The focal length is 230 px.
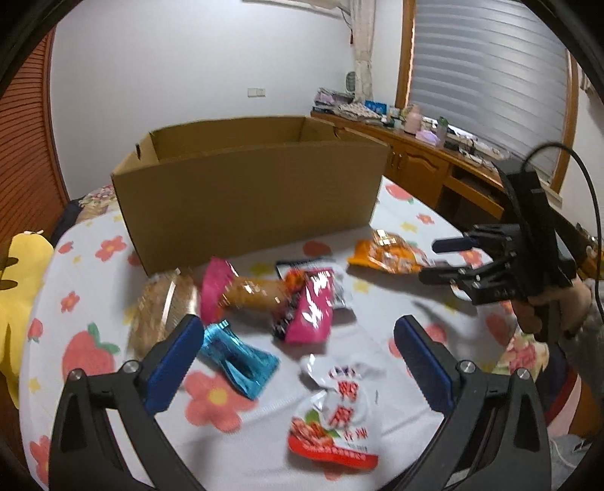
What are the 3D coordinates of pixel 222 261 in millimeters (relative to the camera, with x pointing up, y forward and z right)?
(-10, 206, -71)

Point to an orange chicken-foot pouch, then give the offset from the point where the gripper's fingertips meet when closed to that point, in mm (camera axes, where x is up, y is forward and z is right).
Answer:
(385, 257), offset (27, 117, 97)

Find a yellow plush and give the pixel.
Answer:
(19, 295)

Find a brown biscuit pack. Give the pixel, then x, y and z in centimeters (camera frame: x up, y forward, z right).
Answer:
[162, 314], at (-4.9, 15.3, -10.6)

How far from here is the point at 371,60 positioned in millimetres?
1579

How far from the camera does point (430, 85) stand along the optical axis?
1.301m

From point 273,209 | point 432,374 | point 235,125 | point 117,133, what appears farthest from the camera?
point 117,133

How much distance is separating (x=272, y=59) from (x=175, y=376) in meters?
2.339

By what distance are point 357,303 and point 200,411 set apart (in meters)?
0.171

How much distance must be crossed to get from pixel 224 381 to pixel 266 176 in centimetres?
18.1

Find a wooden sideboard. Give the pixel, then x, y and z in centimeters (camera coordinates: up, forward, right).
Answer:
(427,155), at (58.8, 119.3, 78.9)

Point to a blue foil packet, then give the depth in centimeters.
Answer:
(238, 359), 14.9 centimeters

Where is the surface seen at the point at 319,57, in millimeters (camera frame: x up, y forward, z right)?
(1928, 1713, 195)

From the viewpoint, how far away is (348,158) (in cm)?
23.8

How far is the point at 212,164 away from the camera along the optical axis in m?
0.177

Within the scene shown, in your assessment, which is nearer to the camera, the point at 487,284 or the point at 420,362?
the point at 420,362

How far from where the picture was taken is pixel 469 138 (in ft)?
3.953

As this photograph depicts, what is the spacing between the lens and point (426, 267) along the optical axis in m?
0.205

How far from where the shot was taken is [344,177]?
254mm

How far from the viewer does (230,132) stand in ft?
1.204

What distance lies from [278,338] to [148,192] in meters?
0.166

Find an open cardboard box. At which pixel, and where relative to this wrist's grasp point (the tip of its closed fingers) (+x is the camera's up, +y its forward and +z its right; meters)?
[245, 196], offset (0.086, 0.083, -0.051)

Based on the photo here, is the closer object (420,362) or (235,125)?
(420,362)
